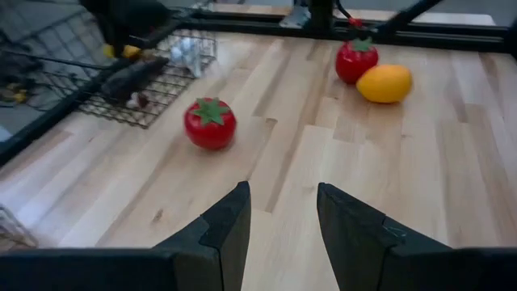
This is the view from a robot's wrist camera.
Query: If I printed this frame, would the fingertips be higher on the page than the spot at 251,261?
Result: Yes.
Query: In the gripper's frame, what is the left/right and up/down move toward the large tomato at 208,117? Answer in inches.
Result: Move the gripper 3.0 inches to the left and 0.8 inches down.
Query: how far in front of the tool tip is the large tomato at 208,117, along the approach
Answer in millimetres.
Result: Looks like 226 millimetres.
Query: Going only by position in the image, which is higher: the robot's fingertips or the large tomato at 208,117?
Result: The large tomato at 208,117 is higher in the image.
